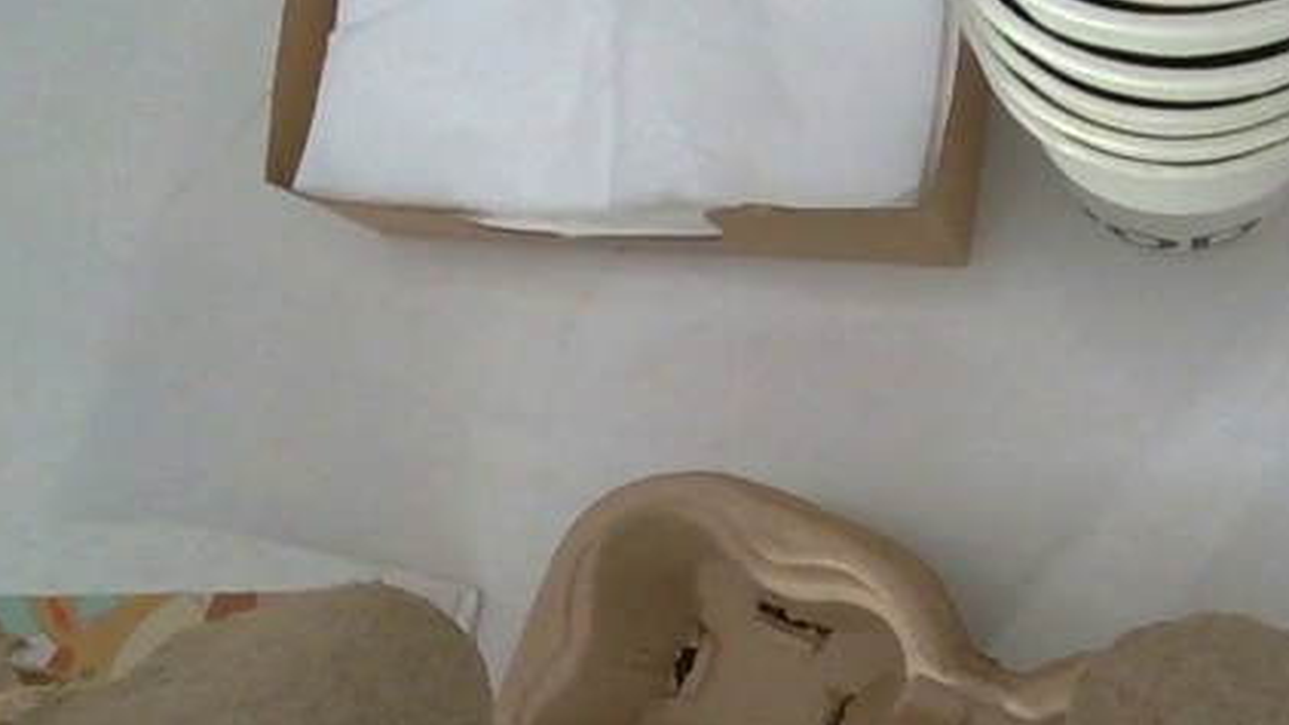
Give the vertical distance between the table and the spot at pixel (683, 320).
0 millimetres

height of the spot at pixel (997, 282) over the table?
0 millimetres

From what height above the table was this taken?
342 millimetres

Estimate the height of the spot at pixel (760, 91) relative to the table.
44 millimetres

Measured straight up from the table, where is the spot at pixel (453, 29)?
42 millimetres

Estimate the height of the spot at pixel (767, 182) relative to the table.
48 millimetres

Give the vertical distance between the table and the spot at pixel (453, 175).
43 millimetres

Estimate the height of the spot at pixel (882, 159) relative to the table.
43 millimetres

